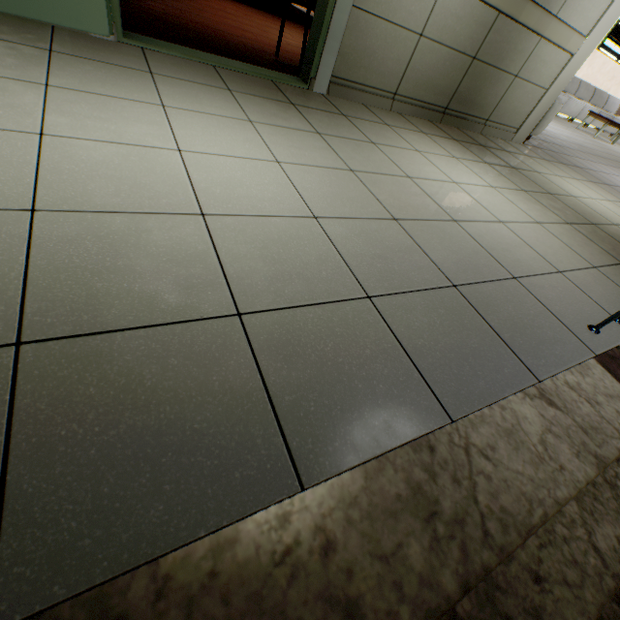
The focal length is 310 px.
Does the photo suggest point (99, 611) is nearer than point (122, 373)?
Yes

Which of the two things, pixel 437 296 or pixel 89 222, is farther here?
pixel 437 296

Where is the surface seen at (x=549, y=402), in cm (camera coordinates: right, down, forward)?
(85, 33, 109)

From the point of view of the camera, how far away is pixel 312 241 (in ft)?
4.25

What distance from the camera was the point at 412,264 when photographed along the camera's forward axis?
1418 mm

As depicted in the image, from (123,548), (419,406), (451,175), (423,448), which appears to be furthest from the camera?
(451,175)

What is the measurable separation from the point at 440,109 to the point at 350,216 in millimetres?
3122

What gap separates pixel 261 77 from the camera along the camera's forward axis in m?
2.66

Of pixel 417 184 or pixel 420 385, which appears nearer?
pixel 420 385

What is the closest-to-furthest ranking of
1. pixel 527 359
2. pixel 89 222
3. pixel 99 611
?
pixel 99 611, pixel 89 222, pixel 527 359

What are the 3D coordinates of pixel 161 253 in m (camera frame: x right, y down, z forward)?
(-0.48, -0.18, 0.99)

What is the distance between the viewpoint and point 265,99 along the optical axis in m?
2.33

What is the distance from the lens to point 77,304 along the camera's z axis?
79 centimetres

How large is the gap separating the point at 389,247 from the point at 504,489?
1010mm

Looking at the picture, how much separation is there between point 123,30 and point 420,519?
11.1 feet

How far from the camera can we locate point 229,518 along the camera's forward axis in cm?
60

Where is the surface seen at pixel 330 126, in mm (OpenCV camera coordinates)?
(160, -1409, 2379)

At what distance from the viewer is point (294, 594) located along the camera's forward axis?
555 mm

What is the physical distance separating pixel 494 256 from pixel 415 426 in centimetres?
133

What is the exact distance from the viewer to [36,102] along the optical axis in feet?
4.41

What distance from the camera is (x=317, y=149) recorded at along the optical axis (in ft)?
6.50

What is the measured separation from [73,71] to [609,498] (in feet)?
10.1

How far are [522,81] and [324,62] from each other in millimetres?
2768
